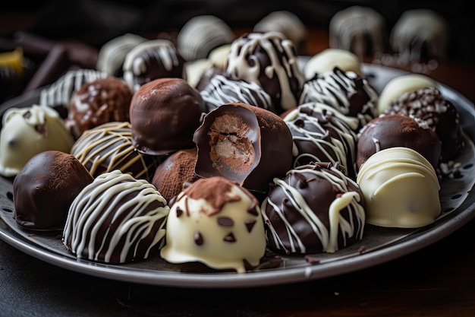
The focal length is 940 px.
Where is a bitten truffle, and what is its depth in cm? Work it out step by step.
Position in the image: (243, 145)
Endpoints: (193, 137), (291, 154)
Size in the image = sqrt((291 - 193)**2 + (154 - 137)**2) = 99 px
Real size ~ 3.2 cm
Depth = focal length * real size / size in the image = 940 * 3.2 / 99 = 30.4 cm
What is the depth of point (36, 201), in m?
0.305
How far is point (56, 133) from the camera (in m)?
0.362
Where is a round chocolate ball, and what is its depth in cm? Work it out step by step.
Position in the image: (48, 189)
Endpoints: (22, 226), (72, 155)
Size in the image = sqrt((72 - 22)**2 + (226 - 155)**2) = 87 px
Real size ~ 2.8 cm
Depth = focal length * real size / size in the image = 940 * 2.8 / 87 = 30.3 cm
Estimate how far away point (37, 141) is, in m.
0.356
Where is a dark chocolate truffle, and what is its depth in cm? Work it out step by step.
Position in the image: (116, 220)
Endpoints: (63, 234), (168, 206)
Size in the image = sqrt((168 - 63)**2 + (234 - 206)**2) = 109 px
Real size ~ 3.3 cm
Depth = focal length * real size / size in the image = 940 * 3.3 / 109 = 28.5 cm
